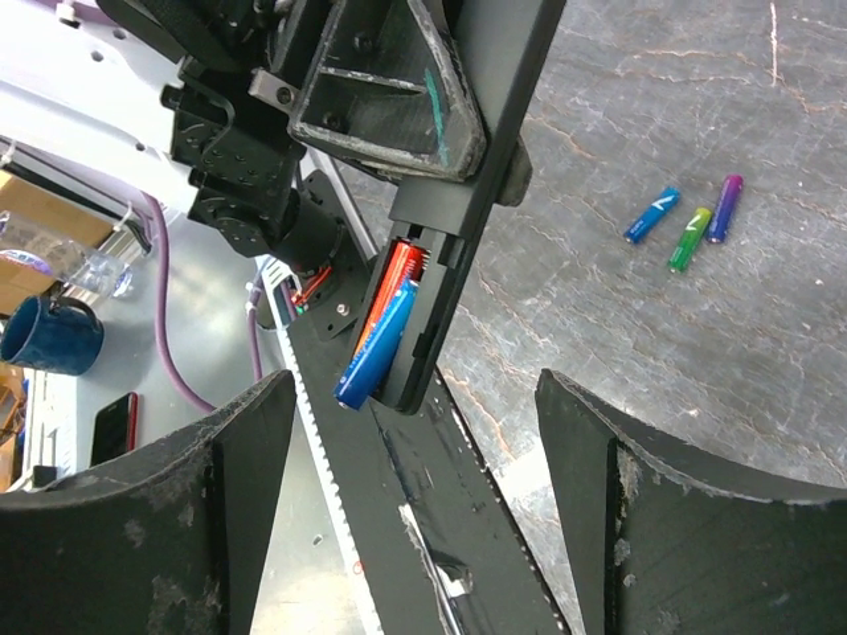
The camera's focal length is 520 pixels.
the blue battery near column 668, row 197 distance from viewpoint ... 331 millimetres
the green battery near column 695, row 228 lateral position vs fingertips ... 172 millimetres right
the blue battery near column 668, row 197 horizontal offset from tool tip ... 164 millimetres right
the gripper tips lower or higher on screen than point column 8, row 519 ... higher
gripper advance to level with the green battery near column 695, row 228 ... 160 millimetres
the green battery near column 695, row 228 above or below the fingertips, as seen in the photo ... above
